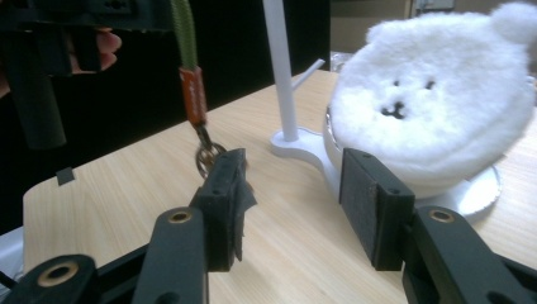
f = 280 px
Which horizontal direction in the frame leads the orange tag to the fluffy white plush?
right
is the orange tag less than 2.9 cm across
yes
